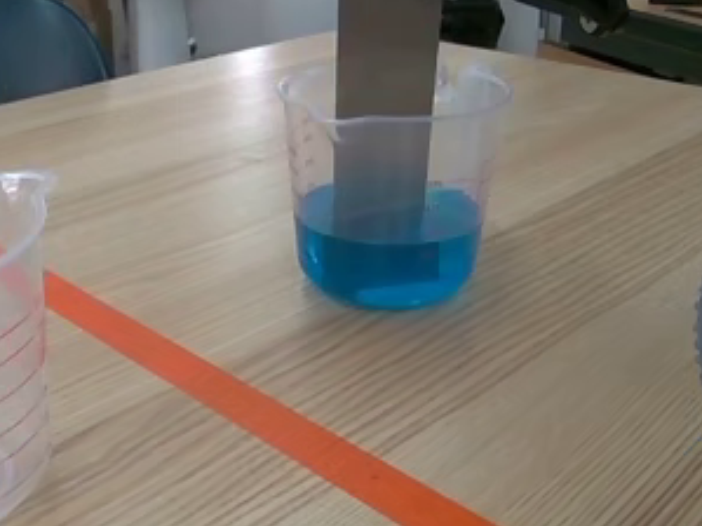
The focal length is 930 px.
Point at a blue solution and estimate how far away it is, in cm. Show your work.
Pixel: (416, 266)
Edges: (298, 246), (477, 250)
Size in pixels = √((477 − 298)² + (250 − 246)²) = 179 px
Actual size ≈ 7.3 cm
Depth = focal length × actual size ÷ size in pixels = 930 × 7.3 ÷ 179 = 37.9 cm
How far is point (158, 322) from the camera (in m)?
0.379
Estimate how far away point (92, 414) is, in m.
0.321
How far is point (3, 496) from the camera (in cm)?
26.9
